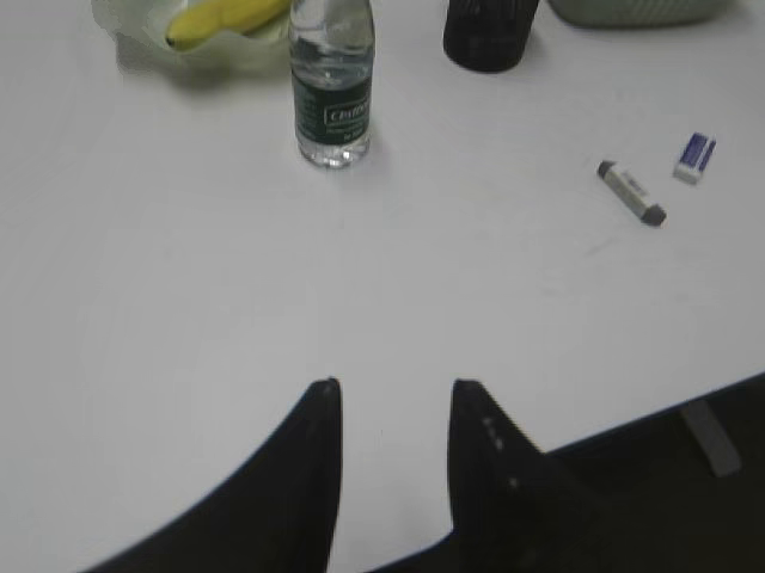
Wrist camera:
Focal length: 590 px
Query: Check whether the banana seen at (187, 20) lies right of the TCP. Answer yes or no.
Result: No
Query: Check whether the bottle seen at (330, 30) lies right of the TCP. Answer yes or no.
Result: No
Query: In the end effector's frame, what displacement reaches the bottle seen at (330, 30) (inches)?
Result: Left by 1.5 inches, up by 3.2 inches, forward by 11.9 inches
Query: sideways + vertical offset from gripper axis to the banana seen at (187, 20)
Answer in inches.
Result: Left by 6.2 inches, up by 3.4 inches
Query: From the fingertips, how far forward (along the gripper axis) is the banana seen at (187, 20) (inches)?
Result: 15.9 inches
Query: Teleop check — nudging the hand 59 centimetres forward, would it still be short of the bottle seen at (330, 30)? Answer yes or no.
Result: No
